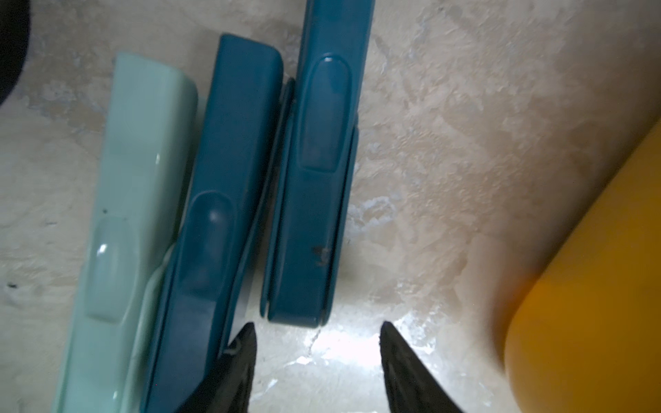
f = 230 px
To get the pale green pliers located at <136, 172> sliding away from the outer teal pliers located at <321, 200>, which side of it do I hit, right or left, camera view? right
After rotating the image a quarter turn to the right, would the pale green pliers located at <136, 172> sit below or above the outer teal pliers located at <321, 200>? above
